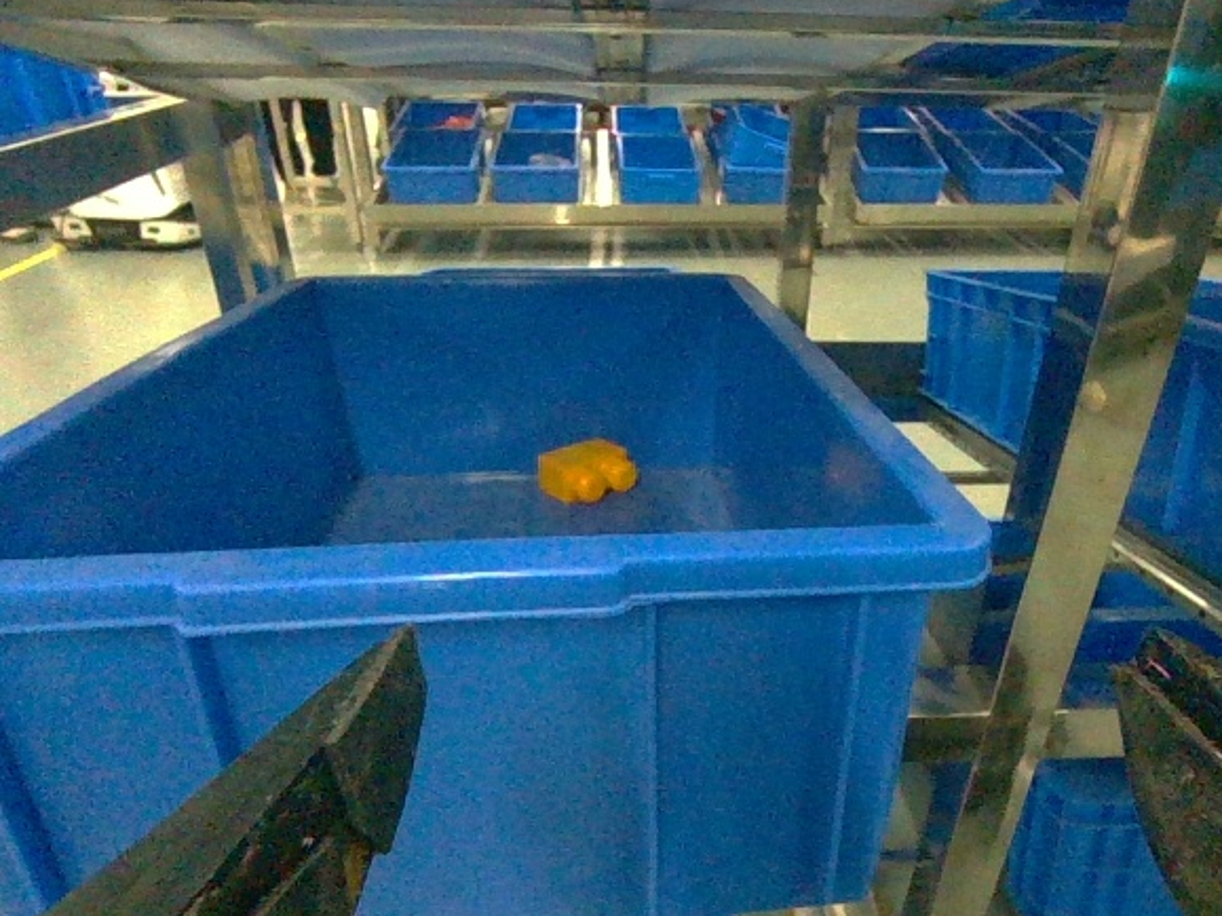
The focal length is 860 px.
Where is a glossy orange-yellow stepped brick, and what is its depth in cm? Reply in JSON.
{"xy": [587, 469], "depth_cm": 66.5}
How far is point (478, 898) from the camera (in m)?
0.30
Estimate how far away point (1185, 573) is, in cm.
64.6
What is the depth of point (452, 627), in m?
0.24
